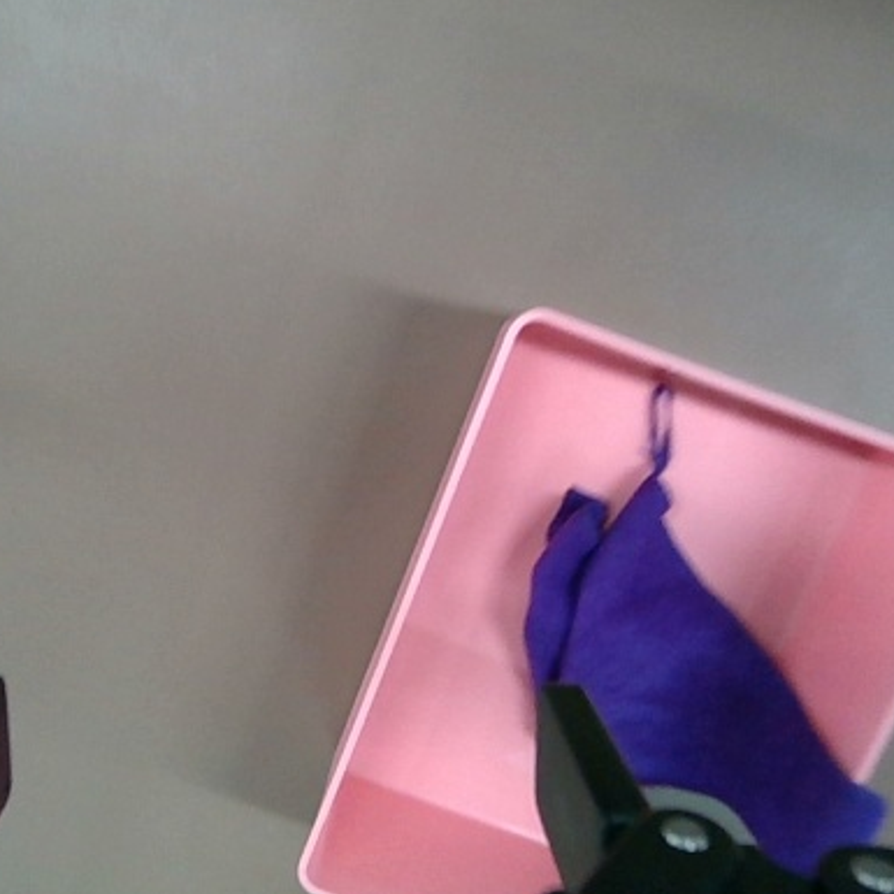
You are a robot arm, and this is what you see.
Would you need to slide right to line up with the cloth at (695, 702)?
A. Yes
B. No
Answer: A
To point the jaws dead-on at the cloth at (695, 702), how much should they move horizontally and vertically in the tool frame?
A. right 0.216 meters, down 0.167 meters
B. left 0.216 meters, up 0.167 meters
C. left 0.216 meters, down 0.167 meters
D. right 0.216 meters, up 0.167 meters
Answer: A
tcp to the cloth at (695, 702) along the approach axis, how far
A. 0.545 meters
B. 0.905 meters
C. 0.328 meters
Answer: C
